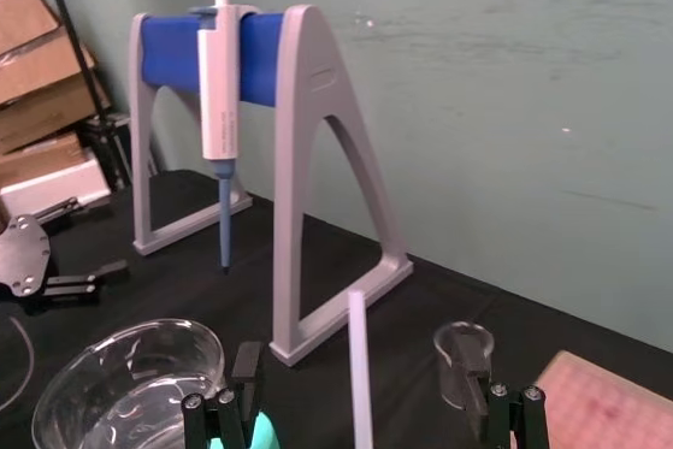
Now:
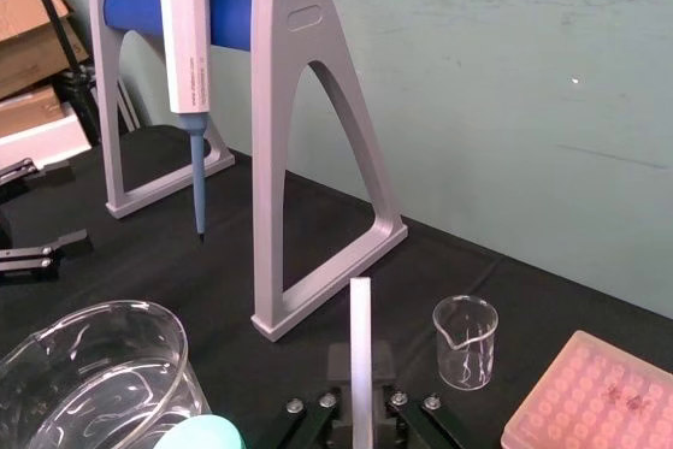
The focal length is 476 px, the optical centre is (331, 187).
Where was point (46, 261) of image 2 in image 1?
[90, 287]
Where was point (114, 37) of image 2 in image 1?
[150, 92]
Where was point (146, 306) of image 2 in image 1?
[188, 324]
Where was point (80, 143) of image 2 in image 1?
[99, 187]
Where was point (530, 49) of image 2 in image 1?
[524, 101]
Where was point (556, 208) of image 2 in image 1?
[555, 249]
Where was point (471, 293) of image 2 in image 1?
[471, 323]
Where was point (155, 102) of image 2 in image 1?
[174, 149]
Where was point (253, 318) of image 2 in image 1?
[271, 345]
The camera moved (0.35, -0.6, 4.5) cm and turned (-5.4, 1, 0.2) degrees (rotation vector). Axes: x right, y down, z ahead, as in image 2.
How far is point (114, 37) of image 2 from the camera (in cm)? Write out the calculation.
Same point in image 1: (150, 92)
Lens distortion: small
Without the rotation = (150, 92) rotated by (5.4, -1, -0.2) degrees = (136, 44)
Parallax in x = 136 - 114 = 22 px
Pixels from centre = 136 - 331 = -195 px
Depth = (focal length · move right - pixels from centre · move ahead) / parallax = (476 · 0.35 - (-195) · 4.5) / 22 = (166.6 - (-877.5)) / 22 = 1044.1 / 22 = 47.5 cm
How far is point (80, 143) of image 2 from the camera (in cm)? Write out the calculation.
Same point in image 1: (99, 187)
Lens distortion: small
Without the rotation = (99, 187) rotated by (5.4, -1, -0.2) degrees = (87, 143)
Parallax in x = 87 - 80 = 7 px, too small to triangulate
Estimated depth ≈ 155.9 cm
